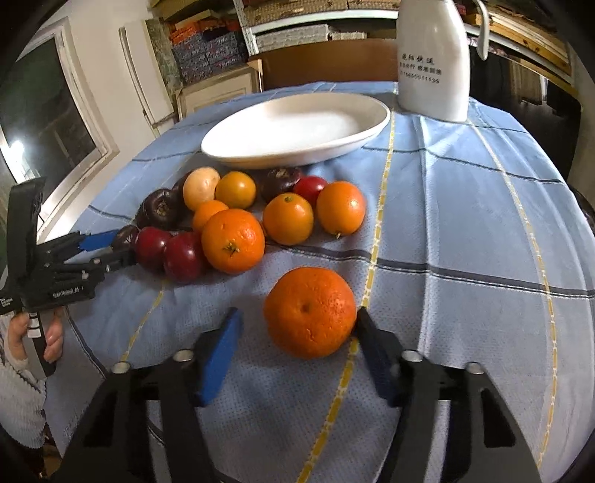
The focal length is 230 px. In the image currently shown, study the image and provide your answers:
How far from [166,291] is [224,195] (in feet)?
0.32

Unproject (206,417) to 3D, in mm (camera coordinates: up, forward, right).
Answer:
(-96, 100, -54)

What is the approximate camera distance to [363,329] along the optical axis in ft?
0.33

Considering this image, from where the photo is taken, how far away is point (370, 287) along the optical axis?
0.452 feet

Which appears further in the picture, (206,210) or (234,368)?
(206,210)

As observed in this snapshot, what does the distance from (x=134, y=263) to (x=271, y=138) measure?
23.9 centimetres

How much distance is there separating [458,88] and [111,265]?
52.1cm

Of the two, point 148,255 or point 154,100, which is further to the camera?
point 154,100

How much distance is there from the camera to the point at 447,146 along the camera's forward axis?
0.23m

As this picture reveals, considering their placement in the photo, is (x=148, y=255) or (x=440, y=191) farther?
(x=440, y=191)

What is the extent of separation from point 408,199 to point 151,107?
1612 mm

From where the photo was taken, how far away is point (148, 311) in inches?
6.19

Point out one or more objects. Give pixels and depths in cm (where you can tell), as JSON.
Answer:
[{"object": "lone orange mandarin", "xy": [310, 311], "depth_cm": 9.7}, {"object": "white thermos jug", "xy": [433, 59]}]

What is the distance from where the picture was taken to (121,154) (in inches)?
37.82

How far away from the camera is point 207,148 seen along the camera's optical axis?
260 millimetres

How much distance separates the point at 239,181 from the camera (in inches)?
7.50

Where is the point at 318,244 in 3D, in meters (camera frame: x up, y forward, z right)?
(0.006, 0.168, 0.014)

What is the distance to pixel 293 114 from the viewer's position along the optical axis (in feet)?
1.12
